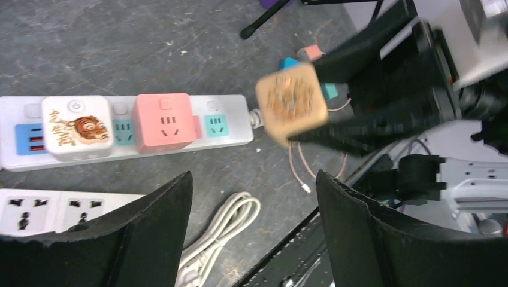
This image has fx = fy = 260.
1. Suppose wrapping paper unrolled sideways across the frame reached the white power strip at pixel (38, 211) first and the tan cube plug second. Which edge, left or right, did it start at?
(1) right
(2) left
(2)
2. Would tapping the white power strip from the right move it closer to the middle of the image?
(1) no
(2) yes
(1)
3. Which would a vertical shutter slit moving right-to-left across the frame expose first, the tan cube plug or the pink cube at pixel (163, 119)?
(1) the tan cube plug
(2) the pink cube
(1)
4. Pulling the pink cube at pixel (163, 119) to centre it in the picture: is the trailing edge its right or left side?
(1) right
(2) left
(2)
